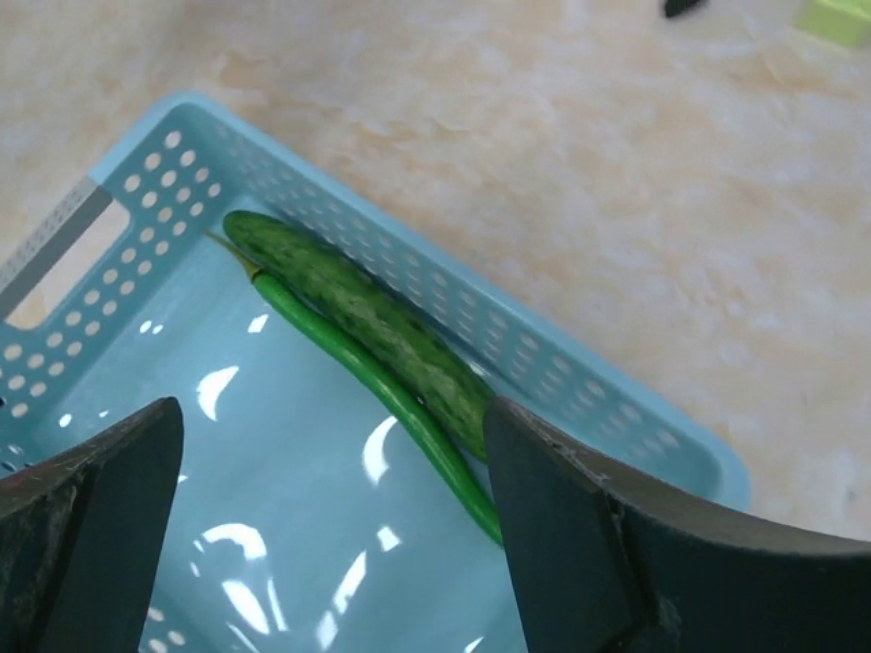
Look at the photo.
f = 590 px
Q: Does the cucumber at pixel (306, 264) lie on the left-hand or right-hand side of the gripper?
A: left
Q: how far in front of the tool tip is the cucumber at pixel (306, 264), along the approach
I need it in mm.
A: Around 138 millimeters forward.
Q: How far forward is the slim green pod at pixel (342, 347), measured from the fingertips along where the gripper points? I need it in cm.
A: 10.5 centimeters ahead.
